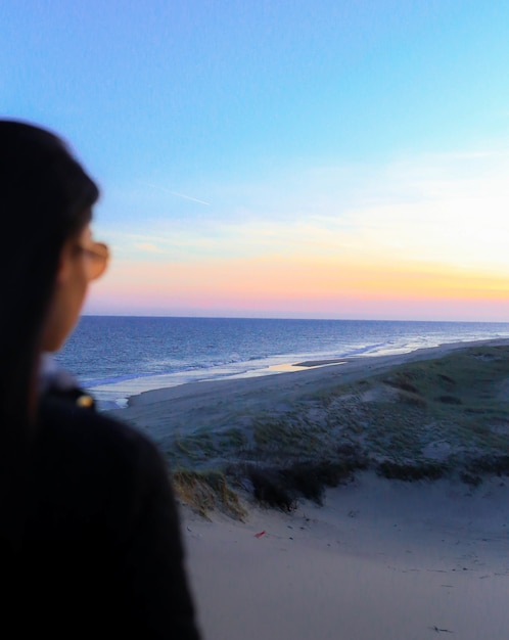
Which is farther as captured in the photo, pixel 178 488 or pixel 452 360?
pixel 452 360

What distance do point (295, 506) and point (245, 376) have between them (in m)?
28.9

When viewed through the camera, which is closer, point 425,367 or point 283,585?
point 283,585

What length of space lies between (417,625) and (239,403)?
1312 cm

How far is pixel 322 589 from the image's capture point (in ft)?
21.5

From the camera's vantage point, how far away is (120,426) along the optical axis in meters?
1.13

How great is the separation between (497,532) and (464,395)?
12.0 meters

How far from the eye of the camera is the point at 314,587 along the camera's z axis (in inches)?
259

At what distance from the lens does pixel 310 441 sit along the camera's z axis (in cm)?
1351

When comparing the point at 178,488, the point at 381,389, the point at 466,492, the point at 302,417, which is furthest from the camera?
the point at 381,389

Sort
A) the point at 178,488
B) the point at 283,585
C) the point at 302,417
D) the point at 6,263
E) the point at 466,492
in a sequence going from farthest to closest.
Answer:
1. the point at 302,417
2. the point at 466,492
3. the point at 178,488
4. the point at 283,585
5. the point at 6,263

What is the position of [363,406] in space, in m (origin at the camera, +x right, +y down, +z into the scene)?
(3.01, 2.38, 16.84)

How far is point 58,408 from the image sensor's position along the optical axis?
112 cm

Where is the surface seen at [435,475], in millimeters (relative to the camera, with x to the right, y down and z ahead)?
(3835, 3295, 12898)

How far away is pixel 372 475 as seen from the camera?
1259cm

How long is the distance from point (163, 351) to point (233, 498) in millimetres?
63838

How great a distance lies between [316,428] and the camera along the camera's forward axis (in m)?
14.3

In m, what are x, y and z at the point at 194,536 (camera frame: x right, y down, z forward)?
(-0.72, 2.59, 7.30)

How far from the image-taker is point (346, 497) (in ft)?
38.5

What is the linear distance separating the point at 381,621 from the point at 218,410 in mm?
12235

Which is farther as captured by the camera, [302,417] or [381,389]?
[381,389]

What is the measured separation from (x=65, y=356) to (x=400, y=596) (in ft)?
182

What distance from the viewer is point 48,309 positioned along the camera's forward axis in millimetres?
1073
